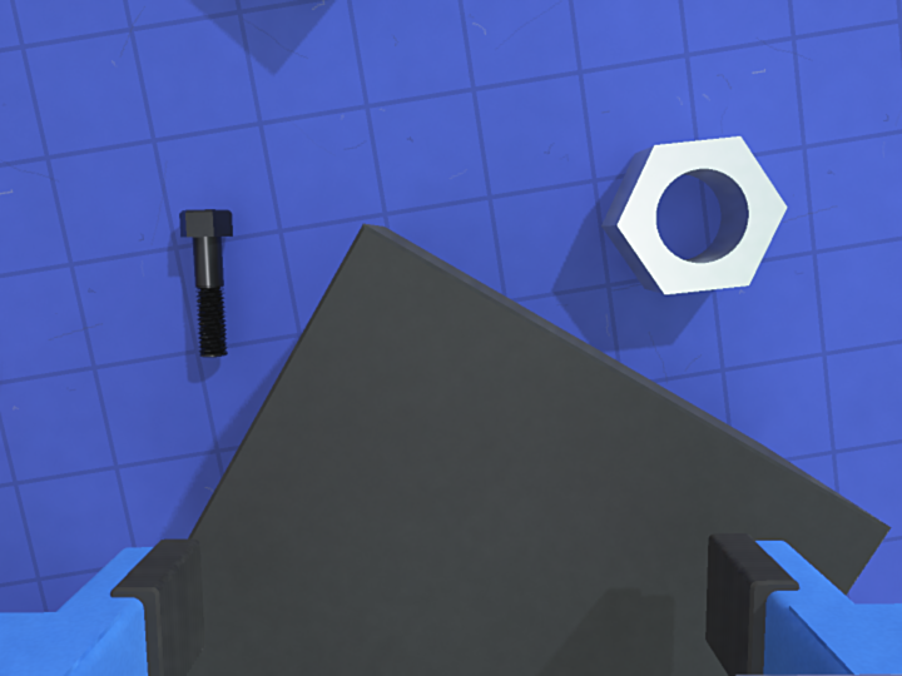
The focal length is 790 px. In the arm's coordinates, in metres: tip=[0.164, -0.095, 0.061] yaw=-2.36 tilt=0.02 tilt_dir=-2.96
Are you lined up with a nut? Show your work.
Nut: at (734, 195)
Where the gripper would land: (452, 550)
Offset right in the picture ≈ 0.077 m
Offset up in the picture ≈ 0.075 m
Picture right, in the arm's axes = (cos(yaw), sin(yaw)) = (cos(-2.36), sin(-2.36)) = (-0.710, -0.704)
Picture up, in the arm's axes = (-sin(yaw), cos(yaw)) = (0.704, -0.710)
Move = offset right × picture right + offset up × picture up = 0.077 × (-0.710, -0.704) + 0.075 × (0.704, -0.710) = (-0.002, -0.107) m
Goal = tip + move = (0.164, -0.095) + (-0.002, -0.107) = (0.162, -0.202) m
Distance to move = √((-0.002)² + (-0.107)²) = 0.107 m
Lined up (within 0.02 m)? 0.107 ≥ 0.02, so no
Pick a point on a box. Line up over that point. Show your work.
Box: at (482, 497)
Where the gripper would land: (452, 550)
Offset right in the picture ≈ 0.006 m
Offset up in the picture ≈ 0.012 m
Picture right, in the arm's axes = (cos(yaw), sin(yaw)) = (cos(-2.36), sin(-2.36)) = (-0.710, -0.704)
Picture up, in the arm's axes = (-sin(yaw), cos(yaw)) = (0.704, -0.710)
Move = offset right × picture right + offset up × picture up = 0.006 × (-0.710, -0.704) + 0.012 × (0.704, -0.710) = (0.004, -0.013) m
Goal = tip + move = (0.164, -0.095) + (0.004, -0.013) = (0.168, -0.108) m
Distance to move = √(0.004² + (-0.013)²) = 0.014 m
Lined up to begin with (within 0.02 m)? 0.014 < 0.02, so yes
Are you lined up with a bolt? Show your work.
Bolt: at (208, 273)
Where the gripper would land: (452, 550)
Offset right in the picture ≈ -0.064 m
Offset up in the picture ≈ 0.056 m
Picture right, in the arm's axes = (cos(yaw), sin(yaw)) = (cos(-2.36), sin(-2.36)) = (-0.710, -0.704)
Picture up, in the arm's axes = (-sin(yaw), cos(yaw)) = (0.704, -0.710)
Move = offset right × picture right + offset up × picture up = -0.064 × (-0.710, -0.704) + 0.056 × (0.704, -0.710) = (0.085, 0.005) m
Goal = tip + move = (0.164, -0.095) + (0.085, 0.005) = (0.249, -0.090) m
Distance to move = √(0.085² + 0.005²) = 0.085 m
Lined up (within 0.02 m)? 0.085 ≥ 0.02, so no
